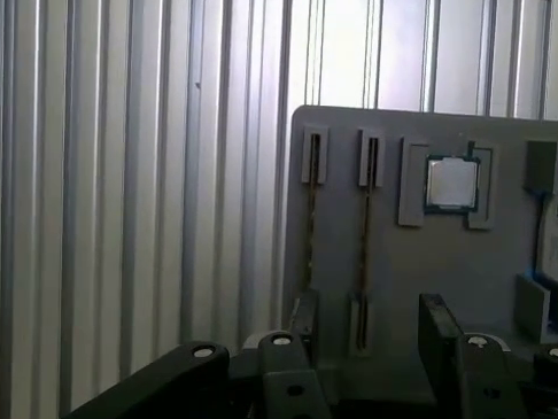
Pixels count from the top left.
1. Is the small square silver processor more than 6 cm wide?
no
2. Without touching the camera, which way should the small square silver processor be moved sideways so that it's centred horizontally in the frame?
left
